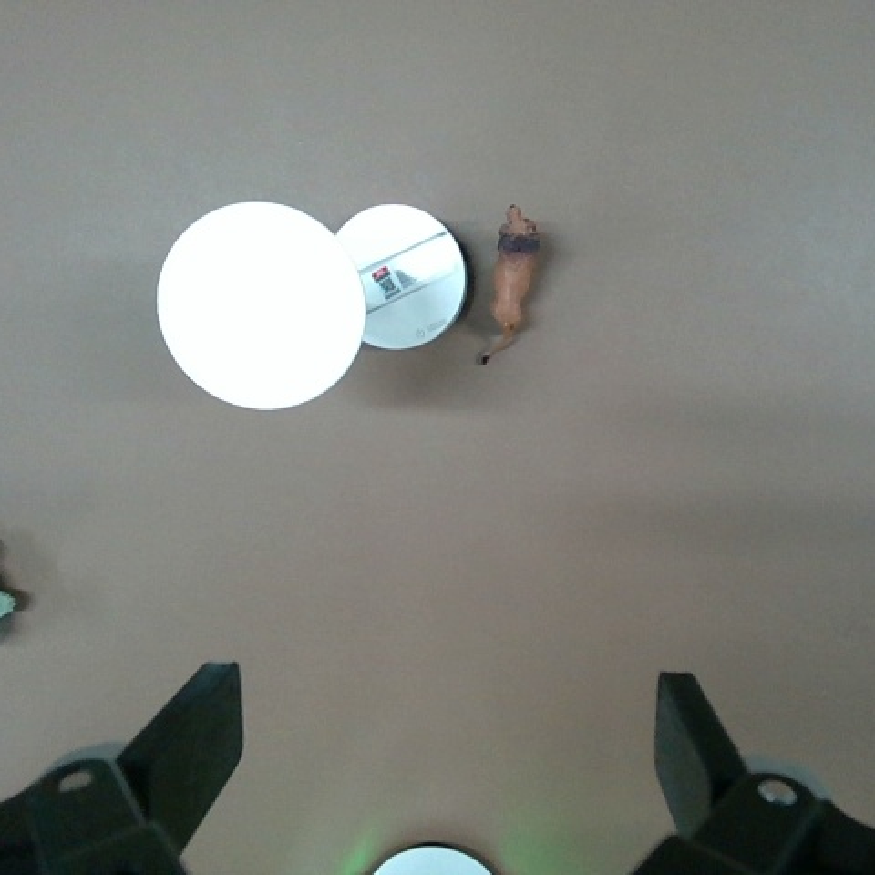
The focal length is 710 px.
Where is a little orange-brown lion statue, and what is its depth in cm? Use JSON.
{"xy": [518, 241], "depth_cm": 54.1}
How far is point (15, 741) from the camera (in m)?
0.704
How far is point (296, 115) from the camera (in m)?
0.592
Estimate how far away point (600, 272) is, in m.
0.610
